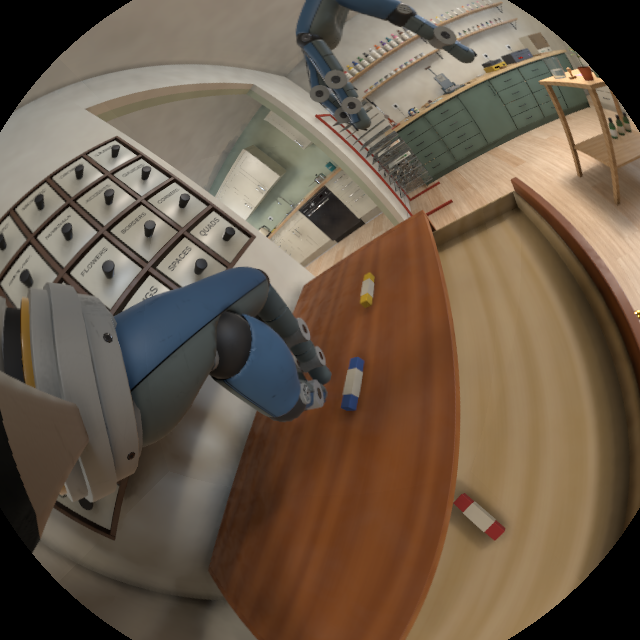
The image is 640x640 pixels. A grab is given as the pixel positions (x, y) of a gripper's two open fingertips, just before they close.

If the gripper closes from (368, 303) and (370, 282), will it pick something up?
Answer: No

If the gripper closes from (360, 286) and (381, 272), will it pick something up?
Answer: Yes

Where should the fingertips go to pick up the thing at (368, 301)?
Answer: [[357, 297], [382, 286]]

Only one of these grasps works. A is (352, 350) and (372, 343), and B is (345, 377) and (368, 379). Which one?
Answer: B

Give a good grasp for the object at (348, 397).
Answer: [[340, 398], [370, 373]]

